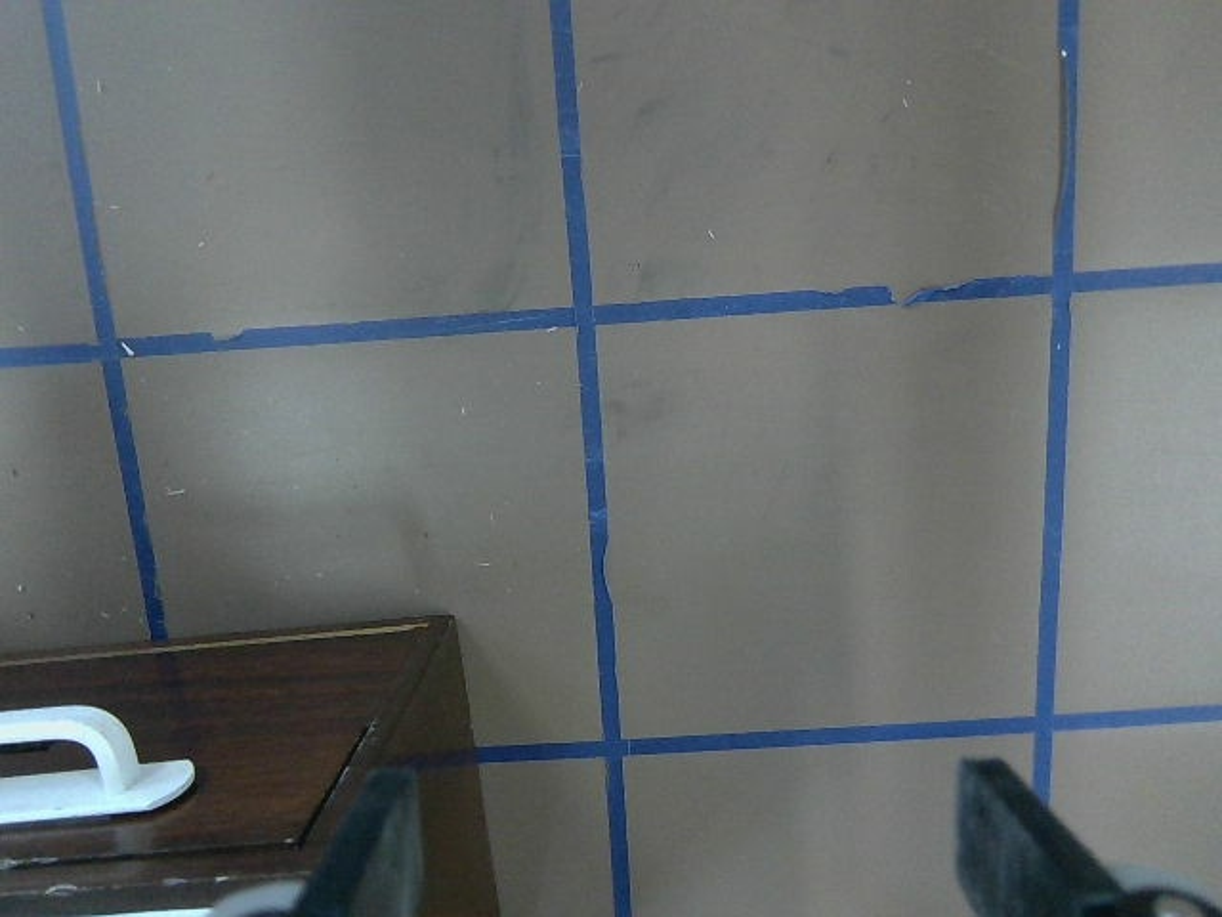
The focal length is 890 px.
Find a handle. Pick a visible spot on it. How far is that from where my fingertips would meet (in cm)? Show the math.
Where the fingertips would meet: at (680, 781), depth: about 16.0 cm
Handle: at (125, 784), depth: about 32.1 cm
Forward = object depth - fingertip depth = 32.1 - 16.0 = 16.1 cm
Right of the fingertips: about -18.9 cm
Down from the fingertips: about 5.9 cm
Distance = sqrt(forward^2 + right^2 + down^2) = sqrt(16.1^2 + (-18.9)^2 + 5.9^2) = 25.5 cm
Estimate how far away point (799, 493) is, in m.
0.466
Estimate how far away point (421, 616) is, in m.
0.483
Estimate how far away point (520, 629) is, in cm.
48.5
